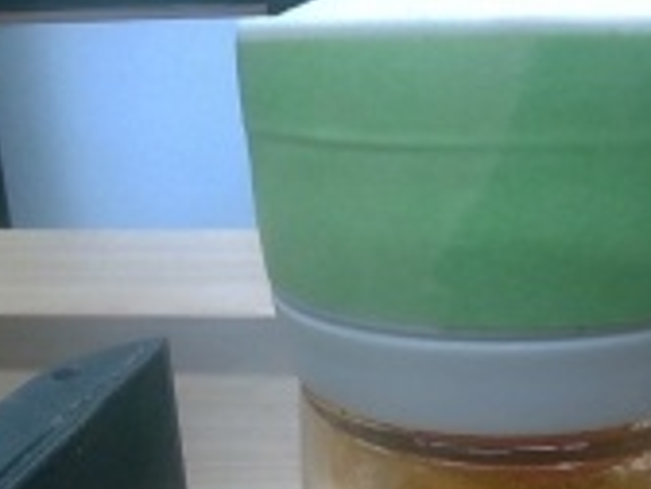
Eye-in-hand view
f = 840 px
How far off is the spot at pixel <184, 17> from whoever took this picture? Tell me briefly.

The spot at pixel <184, 17> has a depth from the camera of 10.5 inches.

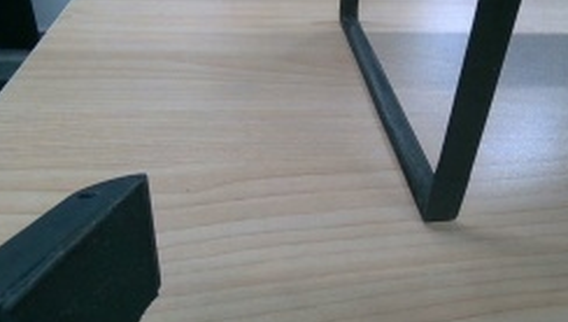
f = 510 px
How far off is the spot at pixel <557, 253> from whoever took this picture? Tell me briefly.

The spot at pixel <557, 253> has a depth from the camera of 6.6 inches.

